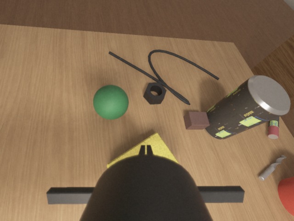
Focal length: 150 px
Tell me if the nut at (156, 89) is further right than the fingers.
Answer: yes
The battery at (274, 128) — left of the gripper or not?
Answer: no
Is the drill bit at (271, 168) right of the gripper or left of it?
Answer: right
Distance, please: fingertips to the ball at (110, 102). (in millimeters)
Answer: about 97 millimeters
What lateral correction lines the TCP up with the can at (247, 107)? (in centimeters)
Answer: 14.2 centimeters right
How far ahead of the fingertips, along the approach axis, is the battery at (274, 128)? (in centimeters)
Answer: about 16.2 centimeters
